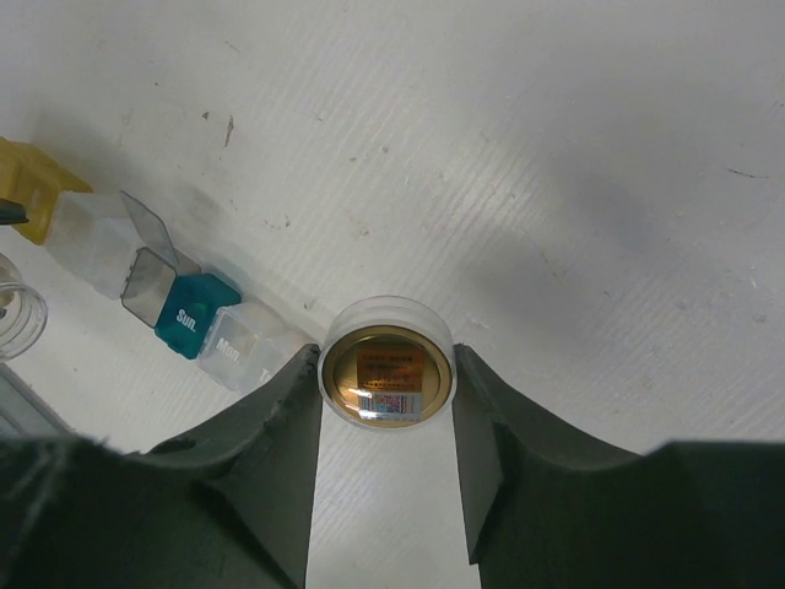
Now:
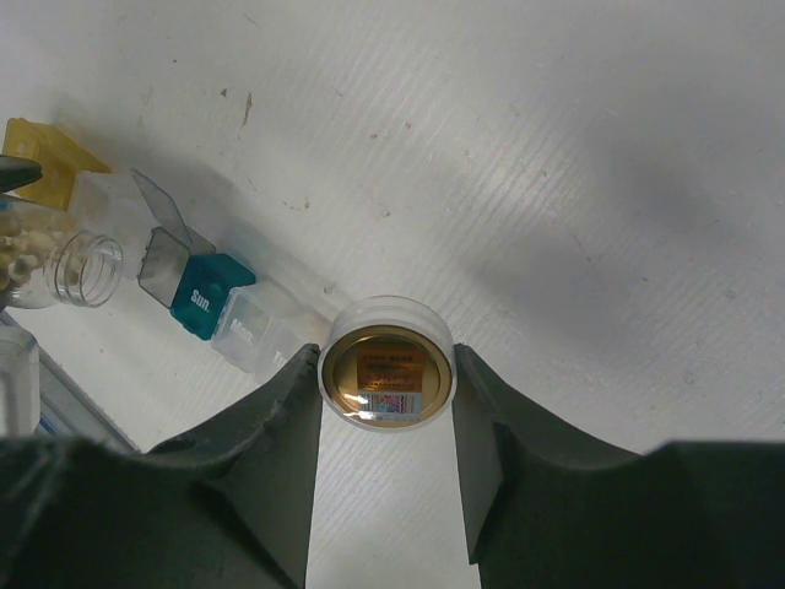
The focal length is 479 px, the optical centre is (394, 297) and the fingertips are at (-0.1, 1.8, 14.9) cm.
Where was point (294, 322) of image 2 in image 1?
[280, 340]
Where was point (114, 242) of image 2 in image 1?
[97, 261]
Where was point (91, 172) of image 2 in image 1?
[74, 192]
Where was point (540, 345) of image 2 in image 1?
[512, 356]
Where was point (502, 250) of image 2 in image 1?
[474, 267]
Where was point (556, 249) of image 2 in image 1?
[524, 266]
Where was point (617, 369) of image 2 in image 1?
[582, 377]
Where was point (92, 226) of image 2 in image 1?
[74, 245]
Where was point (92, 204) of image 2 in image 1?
[74, 223]
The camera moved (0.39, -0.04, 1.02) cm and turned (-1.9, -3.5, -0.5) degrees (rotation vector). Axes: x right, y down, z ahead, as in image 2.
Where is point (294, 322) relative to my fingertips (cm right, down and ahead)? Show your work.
In image 1: (280, 340)
Lens distortion: small, but the parallax is too slight for a reliable depth
Depth by eye ~ 23.5 cm
Right of the camera = (x - centre x) * depth / focal length = (294 - 394) * 23.5 / 479 = -4.9 cm
Down from the camera = (y - centre y) * depth / focal length = (322 - 297) * 23.5 / 479 = 1.2 cm
From the fingertips = (right, down, depth) - fingertips = (-4.9, 1.2, 23.5) - (-0.1, 1.8, 14.9) = (-4.8, -0.6, 8.6) cm
Between the fingers? no
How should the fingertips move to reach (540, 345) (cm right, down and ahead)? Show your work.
In image 1: (512, 356)
Lens distortion: small
Corrected for the turn = (512, 356) rotated by (1.9, 3.5, 0.5) degrees = (543, 342)
Shift in x = 543 - 540 = 3 px, too small to triangulate
Depth by eye ~ 20.6 cm
Right of the camera = (x - centre x) * depth / focal length = (540 - 394) * 20.6 / 479 = 6.3 cm
Down from the camera = (y - centre y) * depth / focal length = (345 - 297) * 20.6 / 479 = 2.1 cm
From the fingertips = (right, down, depth) - fingertips = (6.3, 2.1, 20.6) - (-0.1, 1.8, 14.9) = (6.4, 0.3, 5.7) cm
Between the fingers? no
